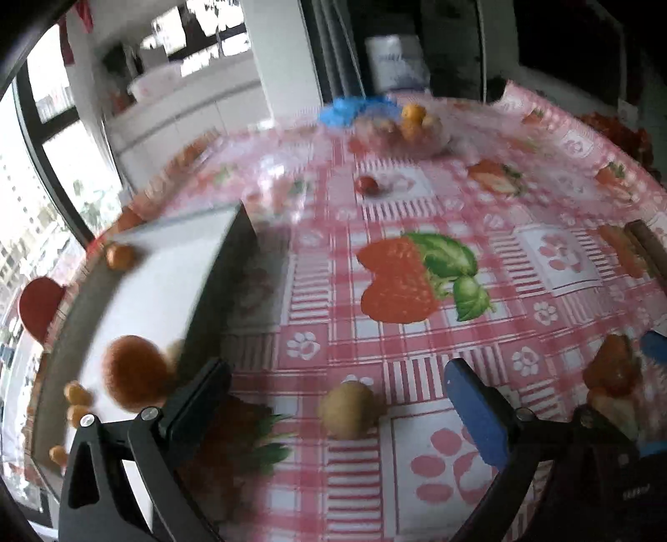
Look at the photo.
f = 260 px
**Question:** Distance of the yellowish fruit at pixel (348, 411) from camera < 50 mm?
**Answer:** no

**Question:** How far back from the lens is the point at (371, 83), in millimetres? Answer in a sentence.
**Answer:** The point at (371, 83) has a depth from the camera of 1000 mm.

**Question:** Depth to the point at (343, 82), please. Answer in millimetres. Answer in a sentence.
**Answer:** Seen from the camera, the point at (343, 82) lies at a depth of 944 mm.

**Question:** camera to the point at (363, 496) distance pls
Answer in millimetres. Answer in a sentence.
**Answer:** The distance between the camera and the point at (363, 496) comes out to 89 mm.

